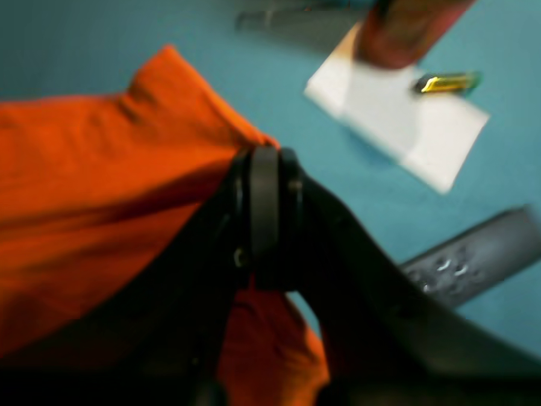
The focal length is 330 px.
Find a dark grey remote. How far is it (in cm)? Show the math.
Pixel: (482, 256)
Edge pixels: (464, 233), (491, 287)
Size in the image = sqrt((491 - 464)**2 + (287 - 233)**2) = 60 px
Physical size ~ 4.1 cm
Depth = focal length * physical size / size in the image = 330 * 4.1 / 60 = 22.5 cm
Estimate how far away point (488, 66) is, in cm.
29.5
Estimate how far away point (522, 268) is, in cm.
24.4
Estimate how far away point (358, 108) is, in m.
0.260
